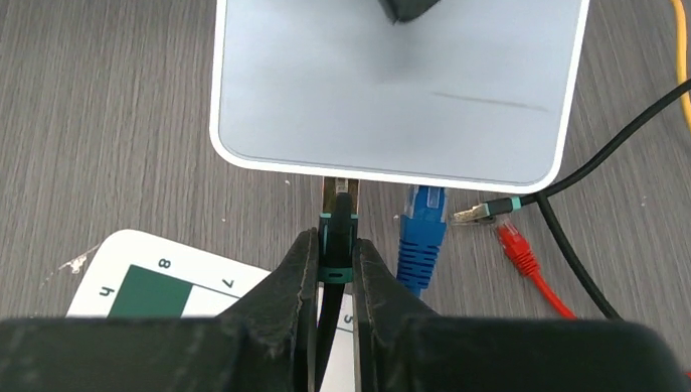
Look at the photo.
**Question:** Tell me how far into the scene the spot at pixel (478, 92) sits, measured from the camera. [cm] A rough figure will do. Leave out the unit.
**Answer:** 12

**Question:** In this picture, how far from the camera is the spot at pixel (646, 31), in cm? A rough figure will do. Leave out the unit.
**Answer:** 37

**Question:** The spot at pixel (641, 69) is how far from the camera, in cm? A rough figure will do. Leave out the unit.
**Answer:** 36

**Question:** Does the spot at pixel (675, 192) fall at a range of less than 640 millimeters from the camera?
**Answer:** yes

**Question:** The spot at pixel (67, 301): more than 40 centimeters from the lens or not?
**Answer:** no

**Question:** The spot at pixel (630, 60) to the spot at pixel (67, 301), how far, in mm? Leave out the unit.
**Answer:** 441

